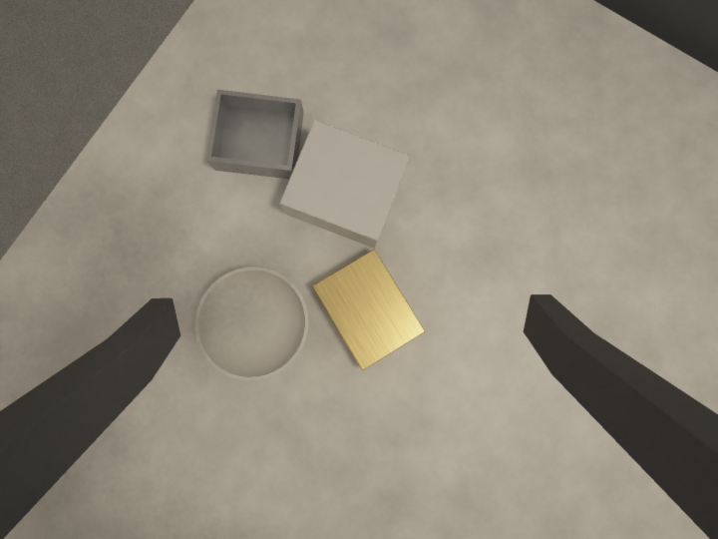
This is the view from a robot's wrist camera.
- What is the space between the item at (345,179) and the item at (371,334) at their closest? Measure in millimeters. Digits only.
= 4
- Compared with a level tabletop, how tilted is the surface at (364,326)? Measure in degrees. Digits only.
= 0
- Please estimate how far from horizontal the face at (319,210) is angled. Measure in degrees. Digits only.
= 0
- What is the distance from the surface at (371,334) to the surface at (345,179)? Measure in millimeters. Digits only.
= 145
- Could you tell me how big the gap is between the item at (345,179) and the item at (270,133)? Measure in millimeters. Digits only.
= 5
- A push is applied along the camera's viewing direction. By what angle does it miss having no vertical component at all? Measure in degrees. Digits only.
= 83
